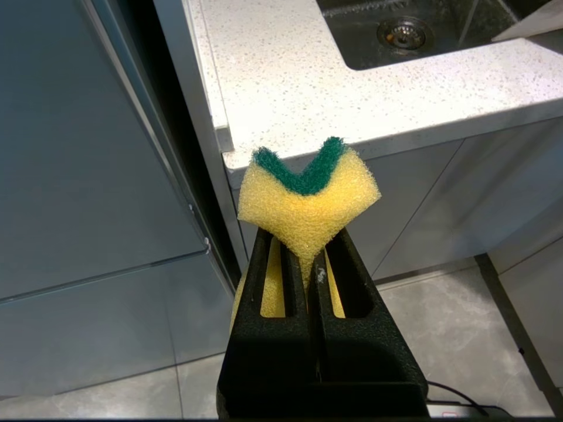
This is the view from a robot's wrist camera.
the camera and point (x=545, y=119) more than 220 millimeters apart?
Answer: yes
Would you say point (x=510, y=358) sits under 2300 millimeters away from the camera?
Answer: yes
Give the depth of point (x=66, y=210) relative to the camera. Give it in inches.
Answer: Depth: 14.4 inches.
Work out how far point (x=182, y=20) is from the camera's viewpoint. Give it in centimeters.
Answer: It's 26.2 centimeters away.
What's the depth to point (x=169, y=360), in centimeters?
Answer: Looks like 102.6 centimeters.
